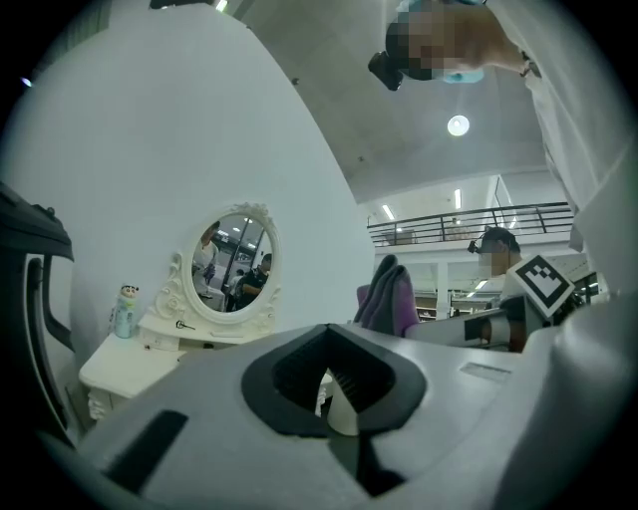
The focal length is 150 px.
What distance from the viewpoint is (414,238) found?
3.579 m

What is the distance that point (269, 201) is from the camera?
0.929 meters

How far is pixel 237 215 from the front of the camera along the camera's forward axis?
801 mm

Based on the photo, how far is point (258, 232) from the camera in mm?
910

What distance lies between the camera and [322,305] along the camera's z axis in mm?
1257

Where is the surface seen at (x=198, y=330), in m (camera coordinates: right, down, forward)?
(-0.593, 0.372, 0.562)

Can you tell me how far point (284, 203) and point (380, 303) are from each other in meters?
1.007

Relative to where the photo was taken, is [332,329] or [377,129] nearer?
[332,329]

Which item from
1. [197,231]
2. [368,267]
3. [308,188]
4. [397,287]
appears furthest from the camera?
[368,267]

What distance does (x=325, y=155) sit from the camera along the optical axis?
1.438 metres

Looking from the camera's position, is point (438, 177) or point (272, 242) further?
point (438, 177)

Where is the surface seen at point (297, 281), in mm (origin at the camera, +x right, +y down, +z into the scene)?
(-175, 203, 1070)

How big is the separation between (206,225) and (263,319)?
2.049ft

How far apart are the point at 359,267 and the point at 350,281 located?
0.263 m

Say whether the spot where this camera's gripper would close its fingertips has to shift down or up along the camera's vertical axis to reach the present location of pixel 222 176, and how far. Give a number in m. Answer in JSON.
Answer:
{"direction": "up", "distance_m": 0.483}

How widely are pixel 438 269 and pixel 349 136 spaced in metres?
4.417

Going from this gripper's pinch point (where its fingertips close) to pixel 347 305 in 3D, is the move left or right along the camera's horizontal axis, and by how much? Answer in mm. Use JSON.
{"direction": "right", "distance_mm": 266}

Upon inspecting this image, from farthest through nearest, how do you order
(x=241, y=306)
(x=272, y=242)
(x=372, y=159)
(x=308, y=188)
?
(x=372, y=159), (x=308, y=188), (x=272, y=242), (x=241, y=306)

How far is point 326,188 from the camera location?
4.593ft

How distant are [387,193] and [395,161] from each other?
1.086 m

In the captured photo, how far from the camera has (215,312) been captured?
0.678 m

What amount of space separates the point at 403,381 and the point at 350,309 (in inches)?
65.91

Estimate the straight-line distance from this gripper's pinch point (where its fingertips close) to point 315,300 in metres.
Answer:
1.134

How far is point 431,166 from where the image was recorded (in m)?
3.565

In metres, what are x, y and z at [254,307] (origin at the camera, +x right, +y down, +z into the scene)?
(-0.398, 0.321, 0.824)

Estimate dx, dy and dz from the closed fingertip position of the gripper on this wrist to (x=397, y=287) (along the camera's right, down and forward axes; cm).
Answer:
(7.8, -1.5, 4.9)

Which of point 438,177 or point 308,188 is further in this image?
point 438,177
